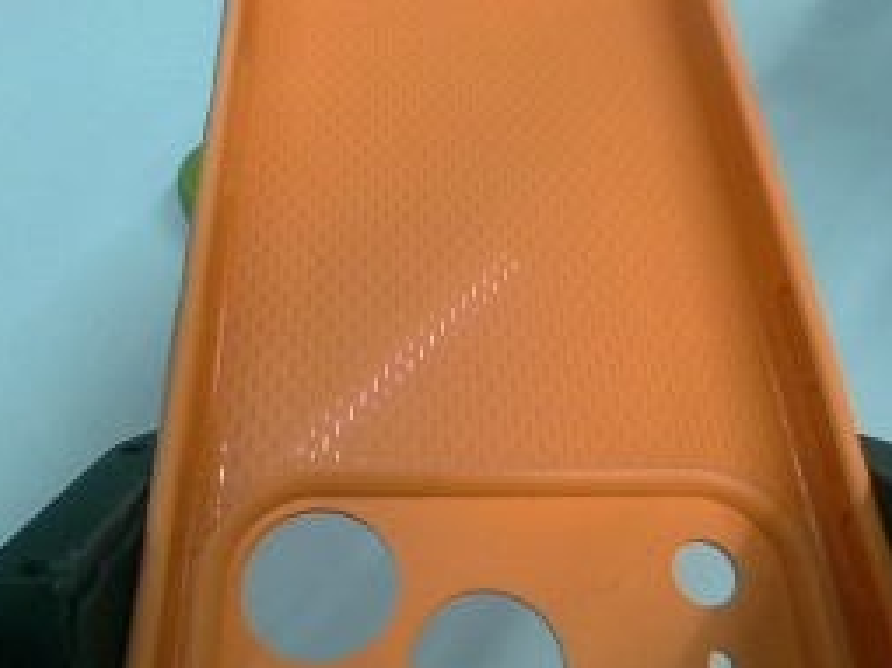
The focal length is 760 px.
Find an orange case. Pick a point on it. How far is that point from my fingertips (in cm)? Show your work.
Where the fingertips would meet: at (502, 470), depth ≈ 11.4 cm
Orange case: at (501, 361), depth ≈ 9.5 cm
Ahead = object depth - fingertip depth = 9.5 - 11.4 = -1.9 cm
Right of the fingertips ≈ -0.2 cm
Down from the fingertips ≈ -1.5 cm
Total distance = √(ahead² + right² + down²) = √((-1.9)² + (-0.2)² + (-1.5)²) = 2.4 cm
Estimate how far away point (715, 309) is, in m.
0.102
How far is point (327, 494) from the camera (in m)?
0.086
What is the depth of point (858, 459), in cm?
8.3
